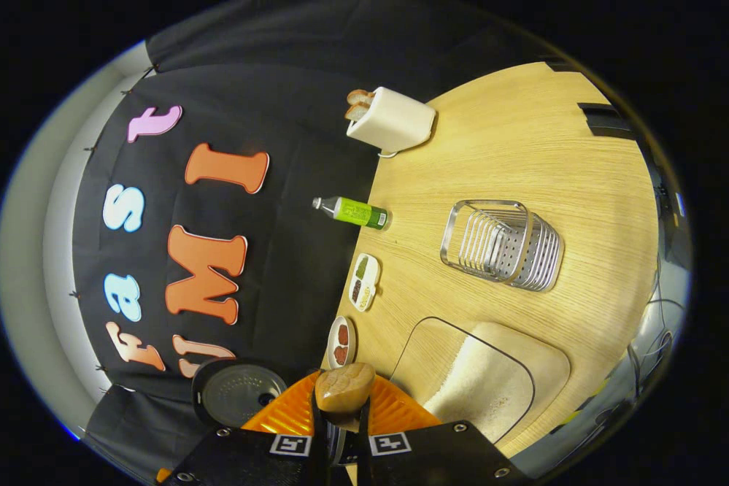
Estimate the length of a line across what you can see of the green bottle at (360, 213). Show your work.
Actual span ≈ 20.5 cm
Edges: (313, 202), (390, 220)
Span in the image = √((390 - 313)² + (220 - 202)²) = 79 px
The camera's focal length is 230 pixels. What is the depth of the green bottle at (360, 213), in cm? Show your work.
Distance from the camera = focal length × actual span / span in the image = 230 × 20.5 / 79 = 59.7 cm
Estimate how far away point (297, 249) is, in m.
0.830
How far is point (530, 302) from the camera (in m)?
0.205
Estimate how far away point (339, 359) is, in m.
0.732
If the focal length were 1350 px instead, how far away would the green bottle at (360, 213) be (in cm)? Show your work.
Distance from the camera = focal length × actual span / span in the image = 1350 × 20.5 / 79 = 350.3 cm
